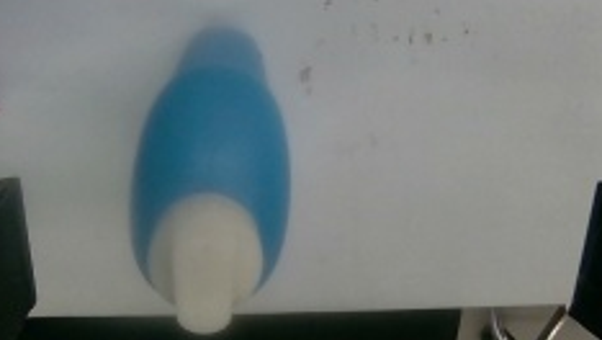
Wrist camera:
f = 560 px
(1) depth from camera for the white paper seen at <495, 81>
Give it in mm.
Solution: 350 mm
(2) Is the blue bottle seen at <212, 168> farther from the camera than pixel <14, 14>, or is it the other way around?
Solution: Pixel <14, 14>
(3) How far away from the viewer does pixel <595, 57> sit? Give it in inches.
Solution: 13.9 in
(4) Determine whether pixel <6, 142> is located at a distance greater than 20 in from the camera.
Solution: Nope
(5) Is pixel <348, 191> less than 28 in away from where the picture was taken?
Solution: Yep
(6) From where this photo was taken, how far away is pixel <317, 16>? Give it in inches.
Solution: 12.7 in
